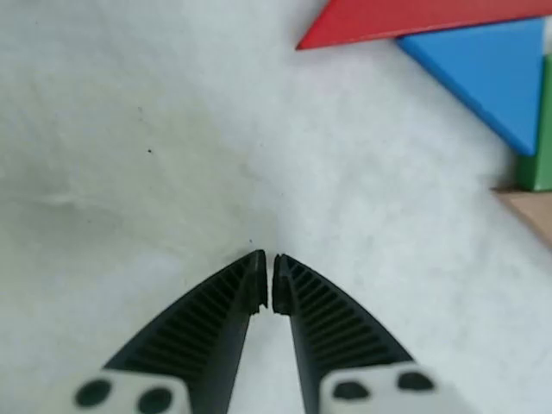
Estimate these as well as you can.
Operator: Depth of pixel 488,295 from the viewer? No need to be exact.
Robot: ~12 cm
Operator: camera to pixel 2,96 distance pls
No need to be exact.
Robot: ~10 cm
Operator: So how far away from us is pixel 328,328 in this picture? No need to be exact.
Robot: ~9 cm
